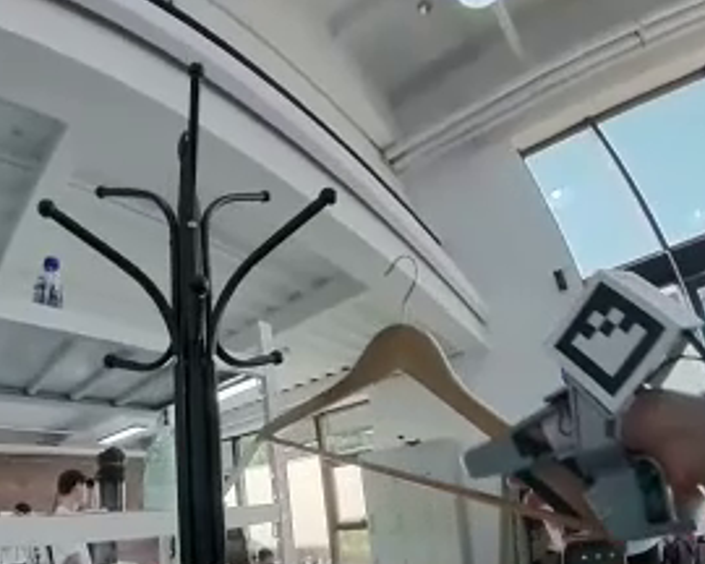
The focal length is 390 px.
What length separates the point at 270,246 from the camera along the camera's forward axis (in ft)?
1.549

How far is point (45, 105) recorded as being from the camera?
3.146ft

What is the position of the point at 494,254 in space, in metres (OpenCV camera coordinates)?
(1.434, -0.301, 4.243)

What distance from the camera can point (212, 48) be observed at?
55.22 inches

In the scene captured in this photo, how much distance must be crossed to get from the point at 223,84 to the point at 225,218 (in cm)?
77.9

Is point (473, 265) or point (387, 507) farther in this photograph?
point (473, 265)

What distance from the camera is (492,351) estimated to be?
12.838ft

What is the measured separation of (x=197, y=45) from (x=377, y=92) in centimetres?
396.1

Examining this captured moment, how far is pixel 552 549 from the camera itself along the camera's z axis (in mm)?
2712

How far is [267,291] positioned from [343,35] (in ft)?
10.287

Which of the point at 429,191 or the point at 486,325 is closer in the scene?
the point at 486,325

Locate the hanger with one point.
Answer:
(403, 369)

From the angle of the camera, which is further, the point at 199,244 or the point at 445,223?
the point at 445,223

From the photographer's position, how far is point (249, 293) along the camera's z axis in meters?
2.754

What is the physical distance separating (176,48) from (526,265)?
3.650 meters

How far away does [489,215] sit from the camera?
440.8 centimetres

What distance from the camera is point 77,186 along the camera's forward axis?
1.539 metres

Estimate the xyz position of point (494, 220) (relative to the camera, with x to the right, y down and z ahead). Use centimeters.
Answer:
(146.9, -65.2, 435.6)

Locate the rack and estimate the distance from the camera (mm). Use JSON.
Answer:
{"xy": [194, 382], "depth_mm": 397}
